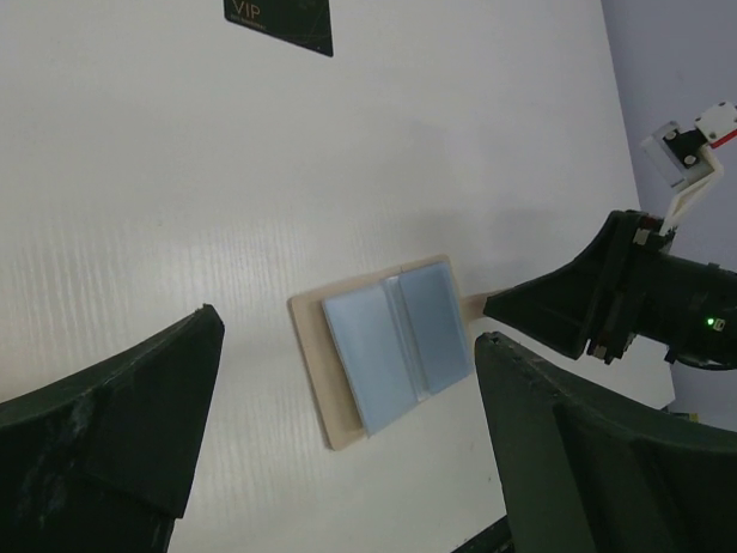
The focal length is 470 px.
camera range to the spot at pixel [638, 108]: 69.5 centimetres
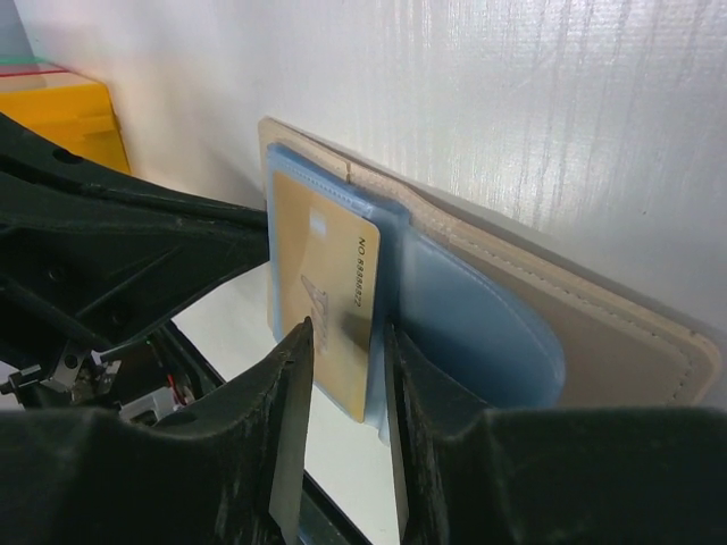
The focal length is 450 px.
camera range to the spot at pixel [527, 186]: 9.5 centimetres
